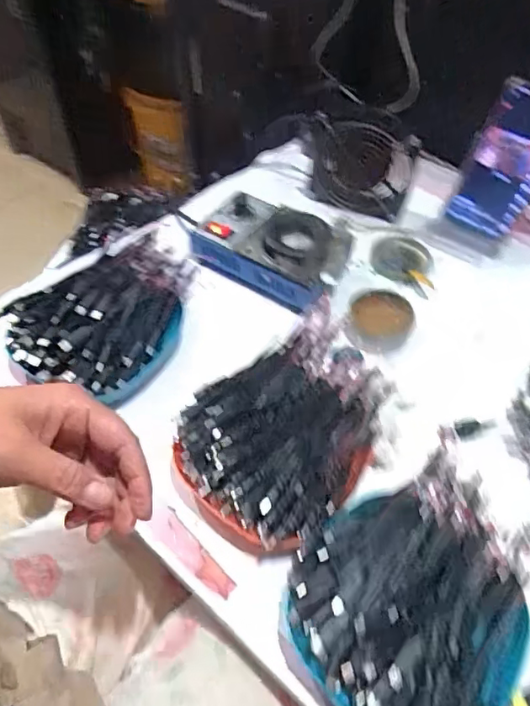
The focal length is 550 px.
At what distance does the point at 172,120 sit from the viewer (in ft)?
3.981

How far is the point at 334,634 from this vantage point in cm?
34.6

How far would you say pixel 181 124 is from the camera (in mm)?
1223

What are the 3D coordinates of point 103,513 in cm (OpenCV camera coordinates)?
(-9.6, 9.4, 33.6)

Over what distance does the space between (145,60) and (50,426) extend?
99.7 centimetres

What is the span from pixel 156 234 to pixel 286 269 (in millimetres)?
135

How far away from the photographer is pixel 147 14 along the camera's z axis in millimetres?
943

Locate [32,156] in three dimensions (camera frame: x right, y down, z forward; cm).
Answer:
(-64.4, -54.8, 149.0)

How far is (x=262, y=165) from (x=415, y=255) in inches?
9.22

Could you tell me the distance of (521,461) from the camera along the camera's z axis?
461 millimetres

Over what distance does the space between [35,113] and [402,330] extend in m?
1.283

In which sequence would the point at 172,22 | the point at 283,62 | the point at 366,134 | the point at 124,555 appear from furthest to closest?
the point at 172,22 → the point at 283,62 → the point at 366,134 → the point at 124,555

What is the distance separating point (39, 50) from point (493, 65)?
103.1 centimetres

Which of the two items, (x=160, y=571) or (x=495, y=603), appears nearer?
(x=495, y=603)

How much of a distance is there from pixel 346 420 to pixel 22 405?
0.768 ft

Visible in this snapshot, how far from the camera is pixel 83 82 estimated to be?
1232 mm

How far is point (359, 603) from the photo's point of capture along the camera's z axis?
13.91 inches

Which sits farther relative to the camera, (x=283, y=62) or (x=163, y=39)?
(x=163, y=39)

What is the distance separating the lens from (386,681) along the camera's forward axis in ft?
1.060

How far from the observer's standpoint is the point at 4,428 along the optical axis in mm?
311

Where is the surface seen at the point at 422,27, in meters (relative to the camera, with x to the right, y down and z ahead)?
(0.196, -0.406, 0.645)

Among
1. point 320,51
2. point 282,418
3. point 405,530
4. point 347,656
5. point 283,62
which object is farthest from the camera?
point 283,62

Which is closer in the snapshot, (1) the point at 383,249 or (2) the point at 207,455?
(2) the point at 207,455
